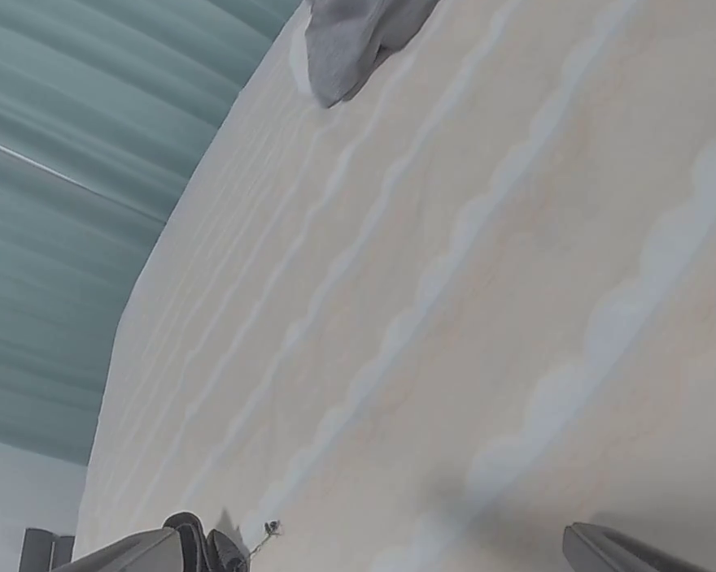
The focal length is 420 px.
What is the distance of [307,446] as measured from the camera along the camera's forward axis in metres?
0.191

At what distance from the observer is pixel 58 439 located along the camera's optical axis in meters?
1.961

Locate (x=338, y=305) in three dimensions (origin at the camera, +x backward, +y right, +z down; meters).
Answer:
(-0.222, -0.011, 0.010)

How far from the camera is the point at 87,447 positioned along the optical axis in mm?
2049

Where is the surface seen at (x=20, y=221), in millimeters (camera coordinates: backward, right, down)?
(-1388, -1324, -282)

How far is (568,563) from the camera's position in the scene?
0.082 m

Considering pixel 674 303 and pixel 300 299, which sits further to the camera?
pixel 300 299

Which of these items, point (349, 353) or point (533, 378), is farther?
point (349, 353)

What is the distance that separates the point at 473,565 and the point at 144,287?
1.149 meters

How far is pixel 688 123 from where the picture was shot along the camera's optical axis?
107 millimetres

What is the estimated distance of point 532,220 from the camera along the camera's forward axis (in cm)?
14.4

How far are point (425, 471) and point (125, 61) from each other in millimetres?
1632

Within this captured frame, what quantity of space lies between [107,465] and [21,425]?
192.1 cm

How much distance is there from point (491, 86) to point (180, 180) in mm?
1560

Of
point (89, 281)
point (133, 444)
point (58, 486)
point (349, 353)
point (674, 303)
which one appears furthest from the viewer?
point (58, 486)

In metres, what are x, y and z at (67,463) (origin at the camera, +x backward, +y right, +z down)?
(-2.032, -1.720, 1.006)

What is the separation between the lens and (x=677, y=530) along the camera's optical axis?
2.73 inches

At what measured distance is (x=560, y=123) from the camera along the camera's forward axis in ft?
0.494

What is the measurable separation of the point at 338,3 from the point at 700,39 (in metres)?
0.272

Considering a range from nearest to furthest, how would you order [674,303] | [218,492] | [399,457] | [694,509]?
[694,509] → [674,303] → [399,457] → [218,492]

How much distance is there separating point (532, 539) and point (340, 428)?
10.0 cm

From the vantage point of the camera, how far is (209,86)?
4.590 feet

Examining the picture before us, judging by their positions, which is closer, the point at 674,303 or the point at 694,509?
the point at 694,509
